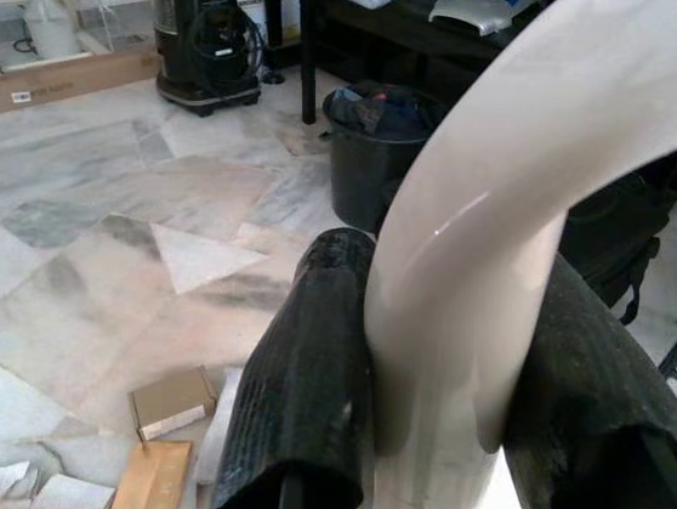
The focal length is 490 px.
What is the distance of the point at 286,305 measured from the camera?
0.073 metres

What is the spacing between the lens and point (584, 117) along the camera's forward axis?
5.9 cm

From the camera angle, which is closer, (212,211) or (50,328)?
(50,328)

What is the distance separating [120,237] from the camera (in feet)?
3.566

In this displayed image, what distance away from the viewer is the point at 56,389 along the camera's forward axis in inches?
32.76

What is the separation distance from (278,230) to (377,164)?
0.973 feet

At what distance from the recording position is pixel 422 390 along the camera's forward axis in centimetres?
6.2

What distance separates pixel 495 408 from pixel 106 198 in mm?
1263

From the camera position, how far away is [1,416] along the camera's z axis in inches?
31.55

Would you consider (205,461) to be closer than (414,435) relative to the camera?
No

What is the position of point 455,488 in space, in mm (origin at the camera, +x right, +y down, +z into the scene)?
(18, 37, 76)

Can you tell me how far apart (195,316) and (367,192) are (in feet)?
1.446

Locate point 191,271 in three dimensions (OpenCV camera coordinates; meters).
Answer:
(-0.308, 0.035, 1.032)

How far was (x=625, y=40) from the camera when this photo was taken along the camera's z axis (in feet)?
0.186

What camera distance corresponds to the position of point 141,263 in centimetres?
103.6

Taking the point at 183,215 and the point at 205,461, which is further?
the point at 183,215

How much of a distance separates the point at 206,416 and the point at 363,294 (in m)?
0.802

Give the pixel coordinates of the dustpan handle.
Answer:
(513, 242)
